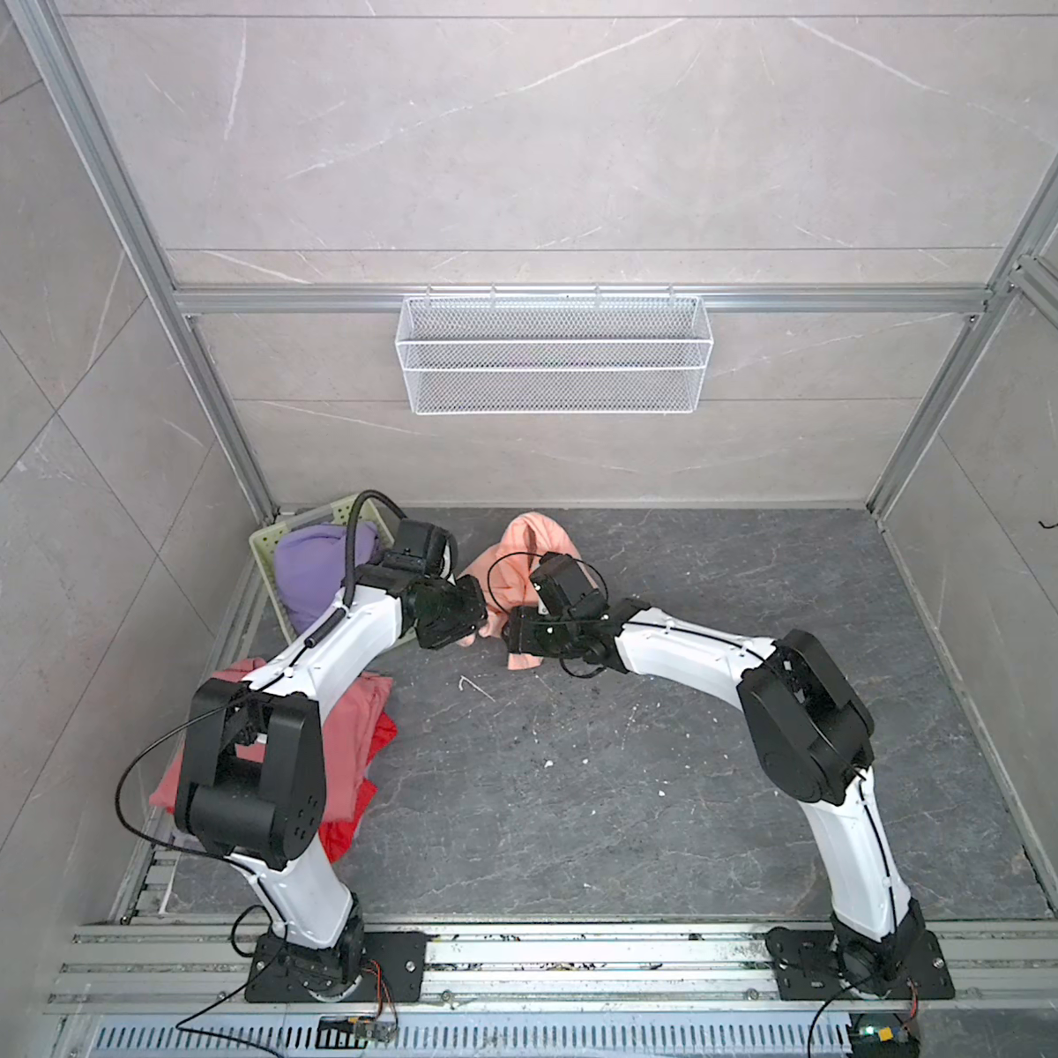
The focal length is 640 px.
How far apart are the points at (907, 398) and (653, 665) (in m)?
0.74
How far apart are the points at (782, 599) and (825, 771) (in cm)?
59.0
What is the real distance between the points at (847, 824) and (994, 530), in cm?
63.9
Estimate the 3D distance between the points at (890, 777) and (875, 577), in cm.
37.0
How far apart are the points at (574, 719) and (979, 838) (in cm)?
55.7
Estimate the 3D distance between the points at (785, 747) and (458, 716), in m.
0.53
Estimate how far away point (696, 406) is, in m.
0.95
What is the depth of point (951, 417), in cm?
107.9
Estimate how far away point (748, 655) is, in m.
0.59
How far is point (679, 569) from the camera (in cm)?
114.2
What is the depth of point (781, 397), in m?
1.08
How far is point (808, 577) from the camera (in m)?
1.14
